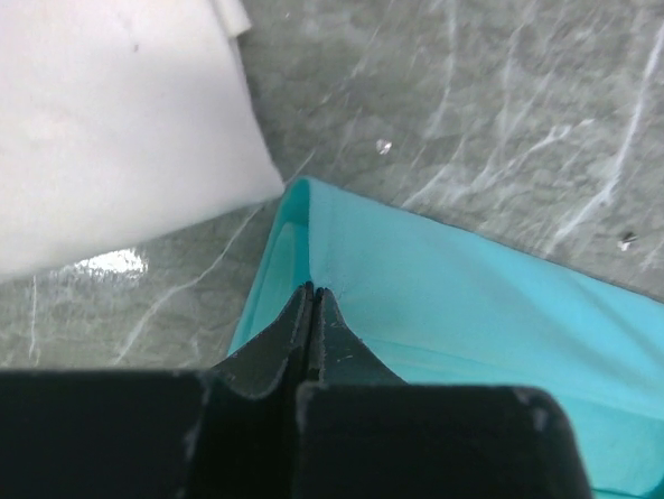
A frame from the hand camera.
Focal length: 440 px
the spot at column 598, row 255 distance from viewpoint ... 27 centimeters
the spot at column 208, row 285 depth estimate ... 20 centimeters
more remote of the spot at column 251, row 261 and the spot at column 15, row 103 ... the spot at column 251, row 261
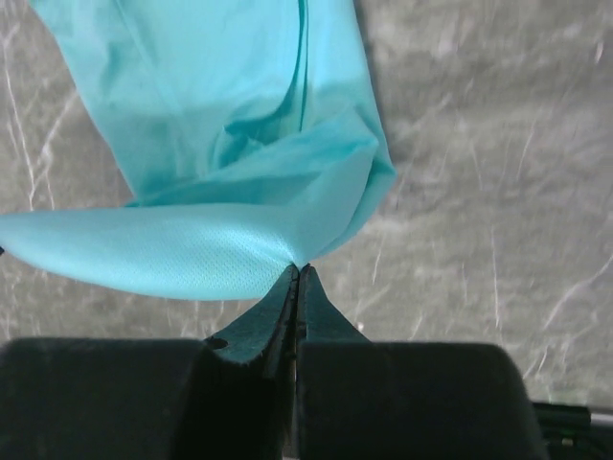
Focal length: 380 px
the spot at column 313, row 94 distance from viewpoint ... 26 centimeters
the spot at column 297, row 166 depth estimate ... 26 centimeters
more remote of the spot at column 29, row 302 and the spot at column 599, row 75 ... the spot at column 29, row 302
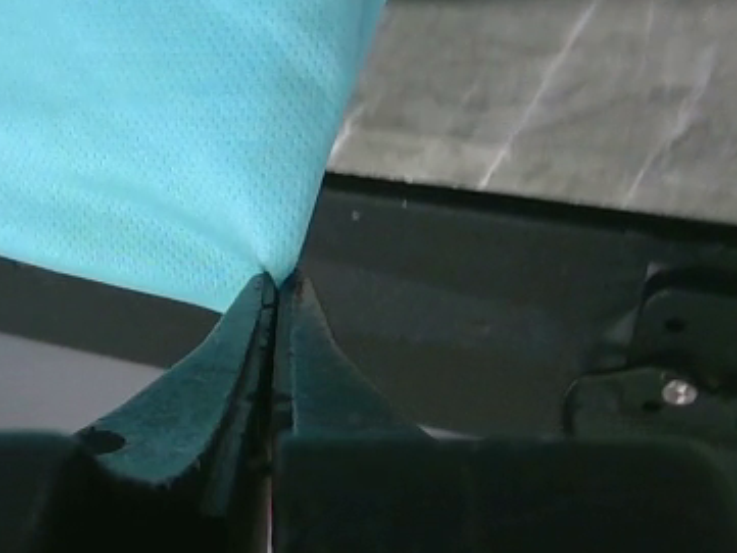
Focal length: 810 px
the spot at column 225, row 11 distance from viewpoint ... 14 centimeters
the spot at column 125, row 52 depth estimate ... 14 centimeters
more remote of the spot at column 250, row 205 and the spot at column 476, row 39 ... the spot at column 476, row 39
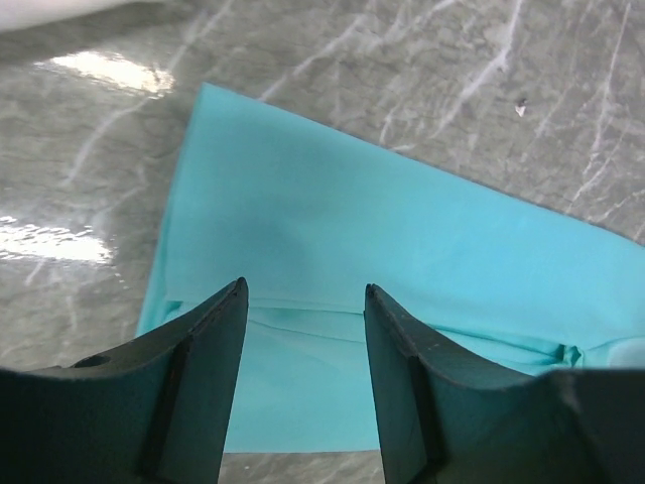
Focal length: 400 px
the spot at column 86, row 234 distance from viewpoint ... 20 centimeters
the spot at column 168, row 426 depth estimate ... 7 centimeters
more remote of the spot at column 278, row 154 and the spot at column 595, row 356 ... the spot at column 595, row 356
